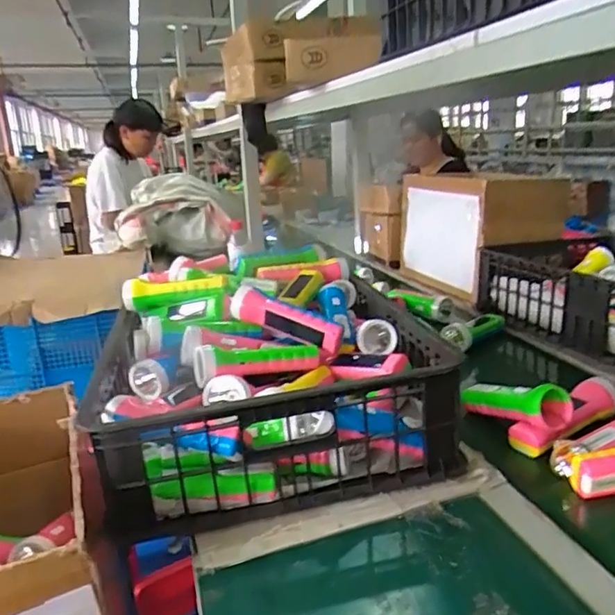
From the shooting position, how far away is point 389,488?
1.973 ft

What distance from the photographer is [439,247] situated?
4.490 feet

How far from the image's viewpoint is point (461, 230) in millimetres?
1287

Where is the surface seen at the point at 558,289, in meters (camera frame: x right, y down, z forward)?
(0.432, -0.032, 0.960)

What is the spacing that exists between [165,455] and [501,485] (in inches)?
14.38

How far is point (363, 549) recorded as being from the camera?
525mm

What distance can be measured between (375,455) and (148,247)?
1375mm

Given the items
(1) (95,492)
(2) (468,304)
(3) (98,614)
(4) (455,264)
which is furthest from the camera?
(4) (455,264)

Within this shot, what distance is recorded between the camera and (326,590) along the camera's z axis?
484 mm

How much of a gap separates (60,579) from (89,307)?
0.95 meters

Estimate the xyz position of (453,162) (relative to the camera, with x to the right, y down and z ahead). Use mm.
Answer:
(579, -574, 2209)

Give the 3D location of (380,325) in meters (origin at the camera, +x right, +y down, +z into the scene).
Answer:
(0.101, 0.026, 0.773)

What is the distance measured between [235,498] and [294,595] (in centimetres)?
12.4

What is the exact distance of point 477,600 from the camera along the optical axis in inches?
18.02

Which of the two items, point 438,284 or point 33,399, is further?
point 438,284

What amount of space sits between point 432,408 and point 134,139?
6.540ft

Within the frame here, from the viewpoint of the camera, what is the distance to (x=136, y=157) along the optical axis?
2.41 m

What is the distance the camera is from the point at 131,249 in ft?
5.96

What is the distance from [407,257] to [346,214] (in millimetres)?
1204

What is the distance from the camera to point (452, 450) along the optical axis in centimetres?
60.9

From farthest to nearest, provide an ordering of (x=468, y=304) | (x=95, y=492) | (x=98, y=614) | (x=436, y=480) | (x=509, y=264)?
(x=468, y=304), (x=509, y=264), (x=95, y=492), (x=436, y=480), (x=98, y=614)

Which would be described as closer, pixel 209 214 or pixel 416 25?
pixel 416 25

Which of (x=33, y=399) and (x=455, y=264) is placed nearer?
(x=33, y=399)
